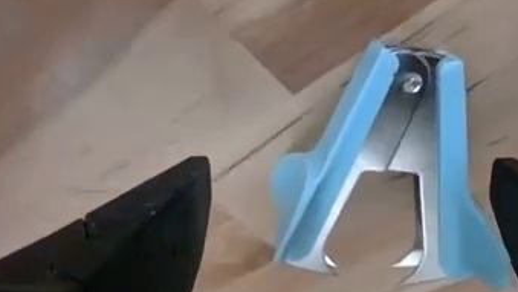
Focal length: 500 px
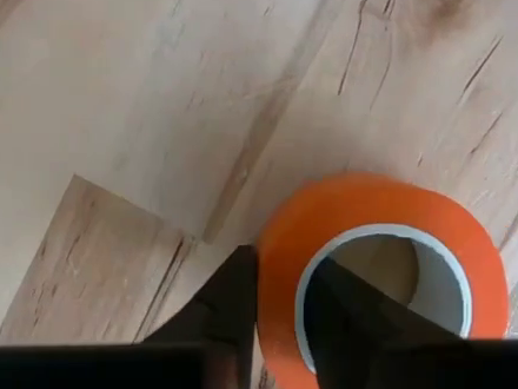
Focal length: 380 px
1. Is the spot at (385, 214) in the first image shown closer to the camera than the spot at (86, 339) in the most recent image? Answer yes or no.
no
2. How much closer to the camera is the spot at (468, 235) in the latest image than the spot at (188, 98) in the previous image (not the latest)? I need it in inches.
1.0 inches
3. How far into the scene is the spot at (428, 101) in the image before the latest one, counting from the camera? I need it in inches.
4.0 inches
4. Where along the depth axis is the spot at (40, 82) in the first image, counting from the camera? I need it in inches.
4.8 inches
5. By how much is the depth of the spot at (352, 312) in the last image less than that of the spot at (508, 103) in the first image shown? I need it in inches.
1.9 inches
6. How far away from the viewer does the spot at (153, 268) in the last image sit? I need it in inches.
4.4 inches
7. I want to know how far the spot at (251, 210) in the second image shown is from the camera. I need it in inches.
4.4 inches
